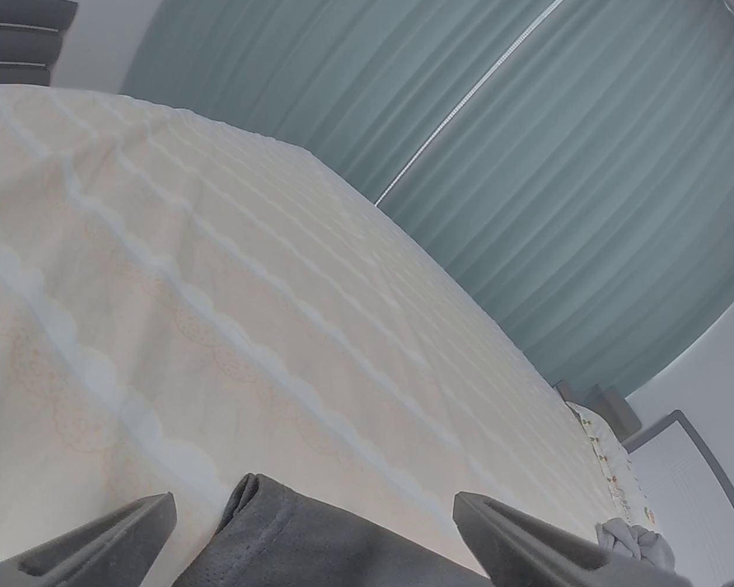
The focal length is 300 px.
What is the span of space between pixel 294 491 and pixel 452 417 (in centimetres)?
20.4

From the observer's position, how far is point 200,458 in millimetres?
93

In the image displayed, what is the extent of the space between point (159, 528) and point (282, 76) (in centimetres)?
159.2

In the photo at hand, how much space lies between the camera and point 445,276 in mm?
998

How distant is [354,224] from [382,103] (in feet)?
3.02

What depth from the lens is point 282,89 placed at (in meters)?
1.24

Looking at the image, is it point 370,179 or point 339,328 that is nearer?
point 339,328

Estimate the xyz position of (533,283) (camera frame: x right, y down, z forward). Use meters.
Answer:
(0.756, -0.063, 1.339)

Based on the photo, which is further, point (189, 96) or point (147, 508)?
point (189, 96)

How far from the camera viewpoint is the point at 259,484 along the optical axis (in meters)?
0.10

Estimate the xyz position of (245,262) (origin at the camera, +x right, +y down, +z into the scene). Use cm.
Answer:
(-9.2, -2.6, 22.3)

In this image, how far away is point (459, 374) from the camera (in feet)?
1.24

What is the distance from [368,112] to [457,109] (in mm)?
360

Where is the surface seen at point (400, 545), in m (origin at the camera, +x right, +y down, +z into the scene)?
(0.021, 0.118, 0.116)

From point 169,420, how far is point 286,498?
0.185ft

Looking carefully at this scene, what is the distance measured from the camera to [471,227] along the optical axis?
1.31 metres

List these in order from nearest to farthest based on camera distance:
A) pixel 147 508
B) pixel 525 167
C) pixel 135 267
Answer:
pixel 147 508 → pixel 135 267 → pixel 525 167

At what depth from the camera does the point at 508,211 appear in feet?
4.17

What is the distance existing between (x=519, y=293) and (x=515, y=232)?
272 millimetres

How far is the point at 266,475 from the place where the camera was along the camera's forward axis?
0.10 metres

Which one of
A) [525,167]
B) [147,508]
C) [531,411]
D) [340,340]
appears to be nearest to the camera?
[147,508]

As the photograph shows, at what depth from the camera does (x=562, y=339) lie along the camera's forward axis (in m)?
1.39

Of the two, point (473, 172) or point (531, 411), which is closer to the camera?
point (531, 411)
